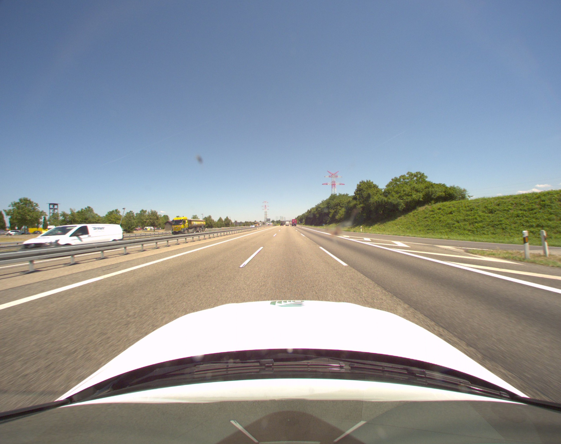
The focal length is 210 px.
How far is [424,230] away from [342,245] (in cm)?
1782

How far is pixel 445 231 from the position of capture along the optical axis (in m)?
22.0

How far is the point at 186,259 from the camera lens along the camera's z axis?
922 cm

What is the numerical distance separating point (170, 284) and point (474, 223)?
91.4ft

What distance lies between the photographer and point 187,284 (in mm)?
5355

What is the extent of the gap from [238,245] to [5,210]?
77.0 meters

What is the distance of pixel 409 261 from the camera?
8.28 metres

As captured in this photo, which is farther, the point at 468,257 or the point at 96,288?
the point at 468,257

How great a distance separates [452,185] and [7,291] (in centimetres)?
4276

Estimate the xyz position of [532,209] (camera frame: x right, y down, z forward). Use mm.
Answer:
(22078, -958, 18699)

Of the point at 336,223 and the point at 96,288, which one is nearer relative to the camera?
the point at 96,288

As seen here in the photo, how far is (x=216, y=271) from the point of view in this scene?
686cm

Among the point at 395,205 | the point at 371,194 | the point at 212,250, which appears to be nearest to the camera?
the point at 212,250

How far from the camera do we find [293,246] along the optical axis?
14.2 metres

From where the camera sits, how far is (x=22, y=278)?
6.23 m

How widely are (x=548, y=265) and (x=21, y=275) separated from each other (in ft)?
56.3

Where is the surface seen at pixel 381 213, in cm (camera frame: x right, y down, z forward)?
(1770, -124, 3810)

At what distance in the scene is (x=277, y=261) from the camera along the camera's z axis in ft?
27.7

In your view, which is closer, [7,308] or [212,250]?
[7,308]

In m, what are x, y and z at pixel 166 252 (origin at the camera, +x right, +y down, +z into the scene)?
(-6.54, 1.71, 11.64)

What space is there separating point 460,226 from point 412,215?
949cm

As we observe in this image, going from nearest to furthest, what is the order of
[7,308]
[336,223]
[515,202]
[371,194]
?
1. [7,308]
2. [515,202]
3. [371,194]
4. [336,223]

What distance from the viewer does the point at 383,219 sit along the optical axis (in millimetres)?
37512
